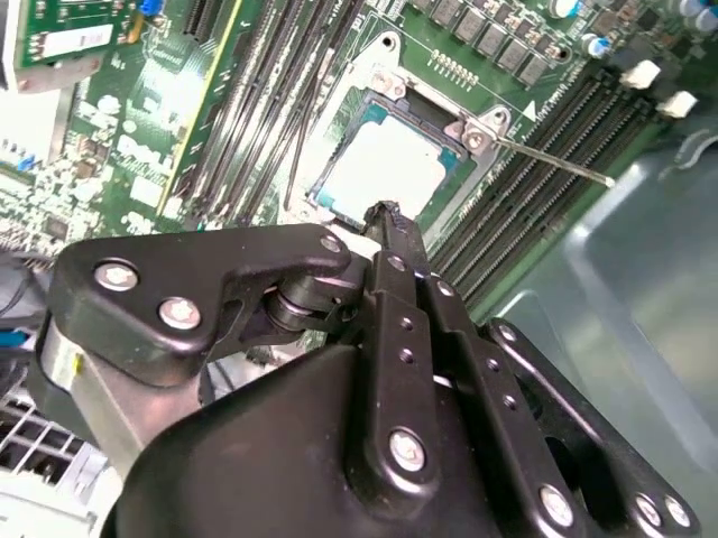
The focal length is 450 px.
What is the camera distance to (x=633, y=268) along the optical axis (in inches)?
6.87

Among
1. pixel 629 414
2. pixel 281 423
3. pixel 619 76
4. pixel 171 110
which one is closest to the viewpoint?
pixel 281 423

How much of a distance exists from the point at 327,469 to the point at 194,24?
0.555ft

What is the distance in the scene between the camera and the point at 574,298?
0.639 ft

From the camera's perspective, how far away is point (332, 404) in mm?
74

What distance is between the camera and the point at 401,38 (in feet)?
0.575

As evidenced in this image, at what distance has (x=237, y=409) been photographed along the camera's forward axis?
6.5 centimetres

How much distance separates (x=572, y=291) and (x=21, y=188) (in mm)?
269

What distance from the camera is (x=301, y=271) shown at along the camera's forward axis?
10.5 centimetres

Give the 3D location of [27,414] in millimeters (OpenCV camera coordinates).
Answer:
(-182, 82, 242)

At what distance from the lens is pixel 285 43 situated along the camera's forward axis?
0.580 ft

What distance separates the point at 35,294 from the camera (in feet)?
0.821

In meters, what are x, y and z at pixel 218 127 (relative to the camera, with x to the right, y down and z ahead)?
(-0.061, -0.061, 0.194)

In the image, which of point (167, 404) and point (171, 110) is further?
point (171, 110)

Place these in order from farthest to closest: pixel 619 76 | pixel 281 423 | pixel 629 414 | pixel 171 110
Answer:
pixel 171 110
pixel 619 76
pixel 629 414
pixel 281 423

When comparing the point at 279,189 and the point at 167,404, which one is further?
the point at 279,189

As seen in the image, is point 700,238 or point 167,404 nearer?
point 167,404

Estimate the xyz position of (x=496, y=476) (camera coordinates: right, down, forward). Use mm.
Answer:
(23, 35, 73)

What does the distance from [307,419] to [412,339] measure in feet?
0.098

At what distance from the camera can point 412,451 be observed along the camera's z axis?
6.4cm

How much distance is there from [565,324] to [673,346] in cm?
5.0

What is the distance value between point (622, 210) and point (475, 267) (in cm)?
7.1

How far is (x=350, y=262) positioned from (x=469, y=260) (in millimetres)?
119
